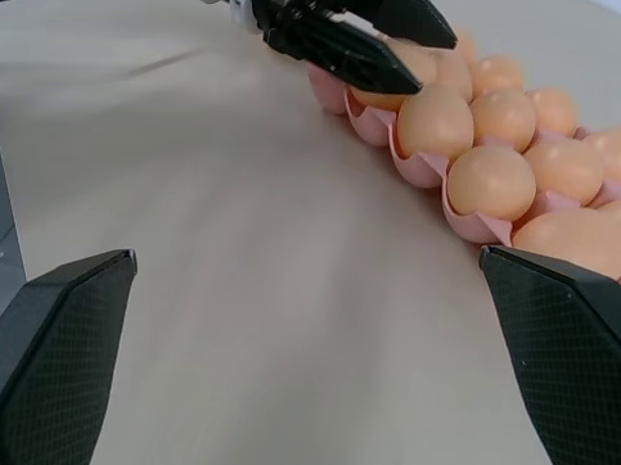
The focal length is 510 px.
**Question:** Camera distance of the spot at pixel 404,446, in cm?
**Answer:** The distance from the camera to the spot at pixel 404,446 is 18.3 centimeters.

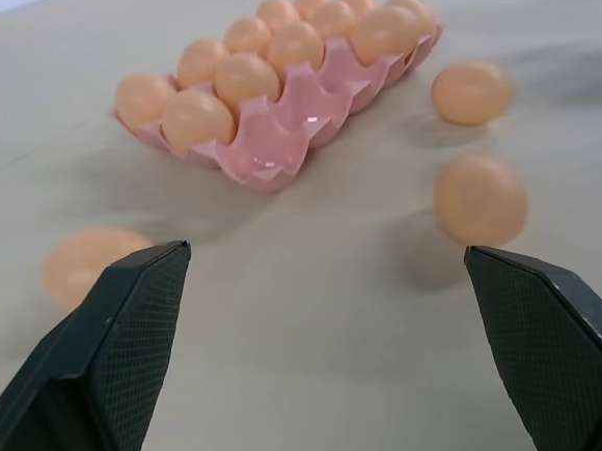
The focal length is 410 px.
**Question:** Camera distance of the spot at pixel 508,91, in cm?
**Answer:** The distance from the camera to the spot at pixel 508,91 is 23.9 centimeters.

